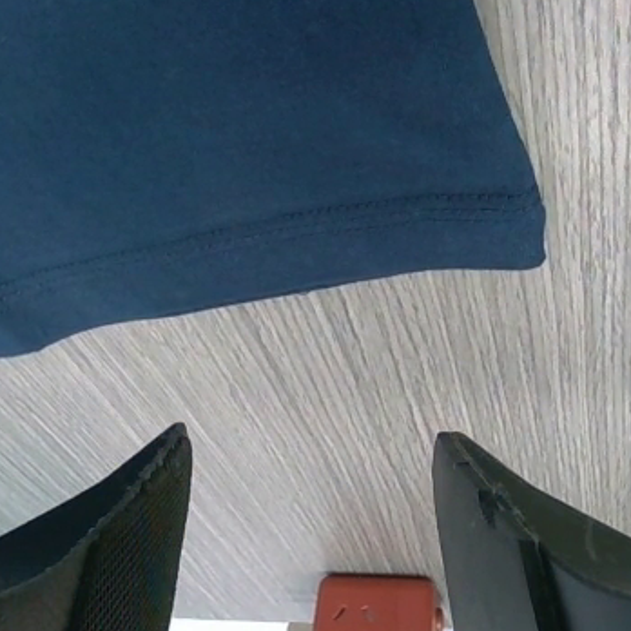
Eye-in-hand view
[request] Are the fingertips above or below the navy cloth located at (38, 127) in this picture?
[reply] Below.
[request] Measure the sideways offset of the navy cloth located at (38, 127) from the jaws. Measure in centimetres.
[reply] 6.7 cm left.
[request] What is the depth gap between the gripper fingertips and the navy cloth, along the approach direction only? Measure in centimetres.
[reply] Roughly 6.9 cm.
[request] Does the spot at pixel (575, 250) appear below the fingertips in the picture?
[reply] No.
